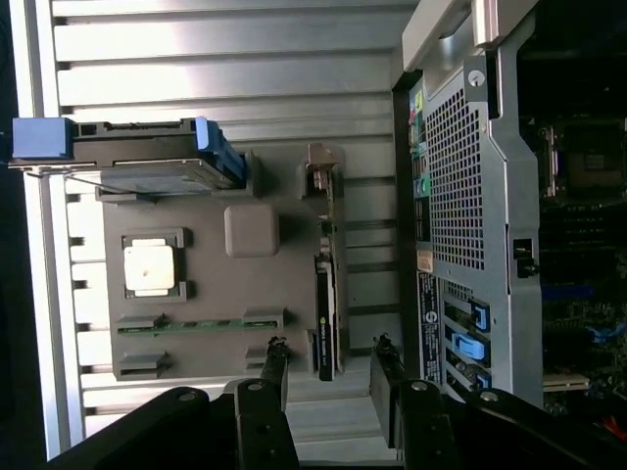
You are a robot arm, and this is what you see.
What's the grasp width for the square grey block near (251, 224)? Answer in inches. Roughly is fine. Something like 1 inch.
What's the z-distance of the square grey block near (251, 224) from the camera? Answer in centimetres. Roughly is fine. Roughly 21 centimetres.
